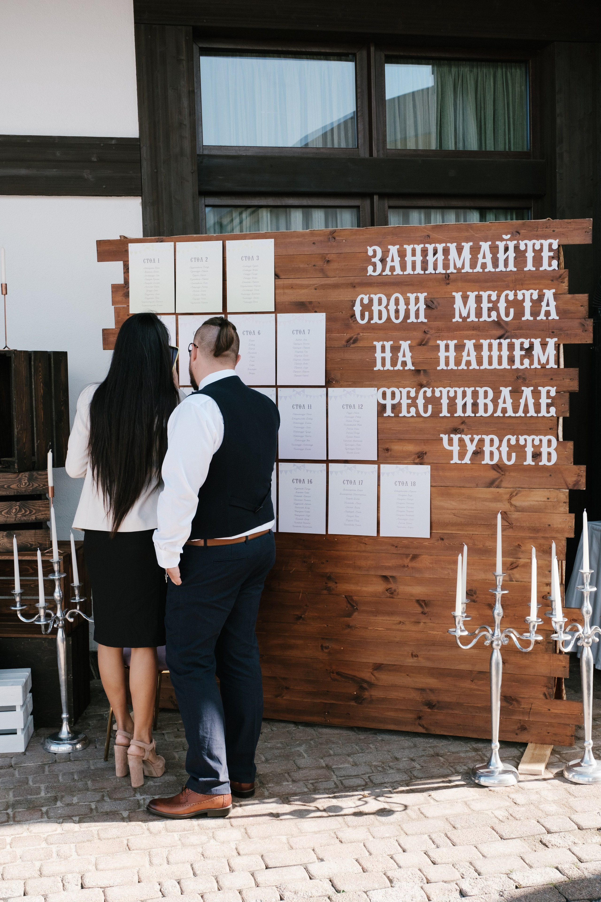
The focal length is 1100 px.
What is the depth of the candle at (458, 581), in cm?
402.4
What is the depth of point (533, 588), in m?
3.924
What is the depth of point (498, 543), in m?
4.066
